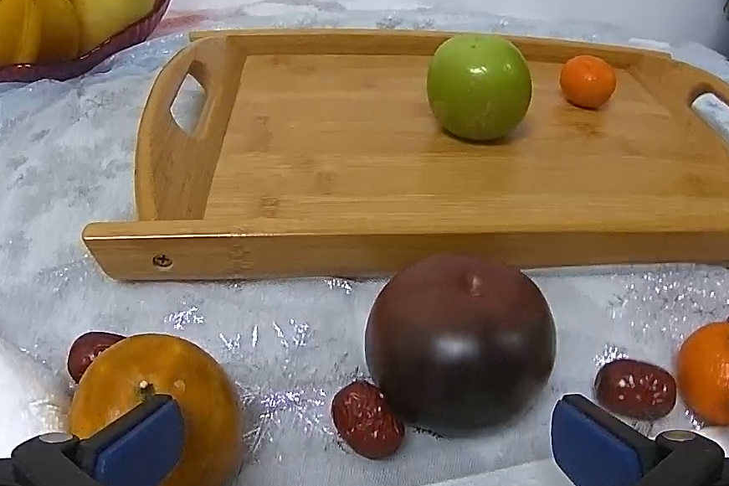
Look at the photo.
- Which is narrower when measured in real life, the dark purple fruit near (460, 354) or the small mandarin?
- The small mandarin
- To reach the wooden tray near (375, 191) in this image, which way should the dark purple fruit near (460, 354) go vertically?
- Up
- The dark purple fruit near (460, 354) is the destination. Which way should the small mandarin be pushed: left or right?
- Left
